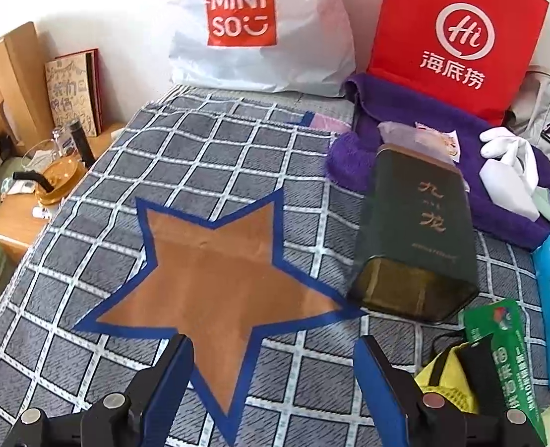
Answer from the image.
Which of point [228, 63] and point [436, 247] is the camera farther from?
Point [228, 63]
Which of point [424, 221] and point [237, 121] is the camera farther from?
Point [237, 121]
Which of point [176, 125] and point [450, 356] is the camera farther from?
Point [176, 125]
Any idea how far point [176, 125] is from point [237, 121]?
Approximately 69 mm
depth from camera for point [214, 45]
Approximately 323 mm
